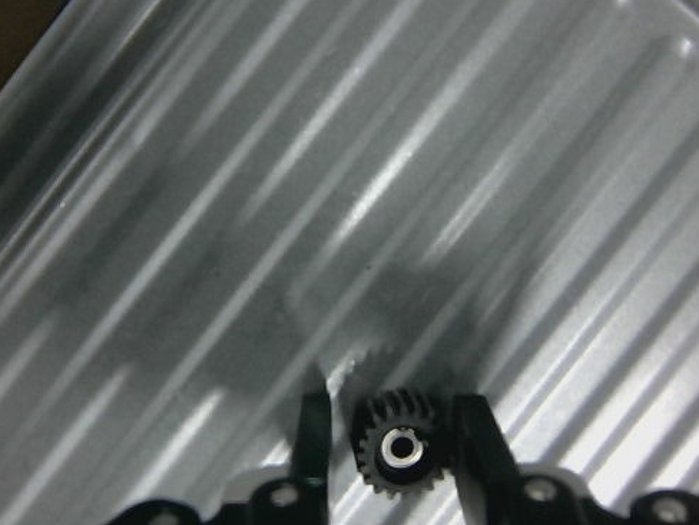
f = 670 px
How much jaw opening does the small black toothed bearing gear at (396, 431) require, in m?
Close to 0.019 metres.
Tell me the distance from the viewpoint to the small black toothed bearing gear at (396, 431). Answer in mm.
146 millimetres, roughly.
